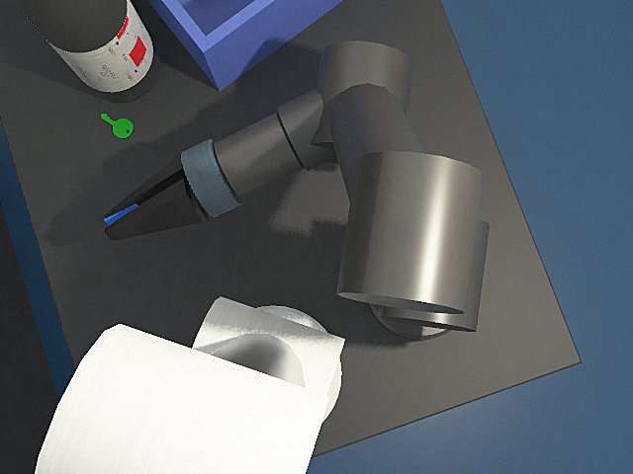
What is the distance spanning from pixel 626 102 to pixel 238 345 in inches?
52.74

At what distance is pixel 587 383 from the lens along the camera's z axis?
1619 millimetres

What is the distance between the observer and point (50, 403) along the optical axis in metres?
1.583

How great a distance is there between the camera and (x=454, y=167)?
0.547 metres

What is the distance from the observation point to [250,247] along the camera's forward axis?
35.92 inches

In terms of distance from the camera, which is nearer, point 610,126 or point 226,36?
point 226,36

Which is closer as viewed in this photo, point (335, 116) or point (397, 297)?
point (397, 297)

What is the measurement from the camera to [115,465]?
375 millimetres

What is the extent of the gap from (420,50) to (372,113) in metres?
0.285

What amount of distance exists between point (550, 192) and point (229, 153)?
1.053m

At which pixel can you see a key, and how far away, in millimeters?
(120, 126), 932 millimeters

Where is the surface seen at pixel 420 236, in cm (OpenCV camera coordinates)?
(6.7, 0.0, 53.6)

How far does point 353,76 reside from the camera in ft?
2.455

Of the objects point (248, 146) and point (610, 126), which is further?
point (610, 126)

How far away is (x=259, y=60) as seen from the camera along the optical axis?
94.0 cm

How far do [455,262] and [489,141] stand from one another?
0.413m

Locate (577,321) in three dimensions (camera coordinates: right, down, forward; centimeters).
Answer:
(50.9, 16.5, 163.7)

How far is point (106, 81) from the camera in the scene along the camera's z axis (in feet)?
2.840
